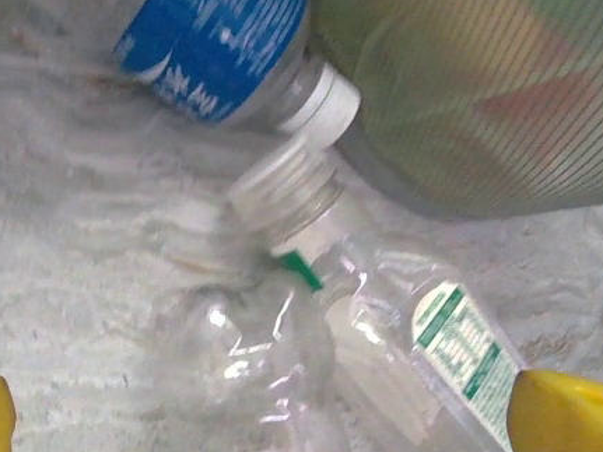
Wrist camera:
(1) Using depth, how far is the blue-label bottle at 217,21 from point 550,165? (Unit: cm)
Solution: 14.3 centimetres
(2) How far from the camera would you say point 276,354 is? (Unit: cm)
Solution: 17.0 centimetres
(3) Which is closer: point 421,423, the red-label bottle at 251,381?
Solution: The red-label bottle at 251,381
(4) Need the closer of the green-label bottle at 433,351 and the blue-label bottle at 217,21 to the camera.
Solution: The blue-label bottle
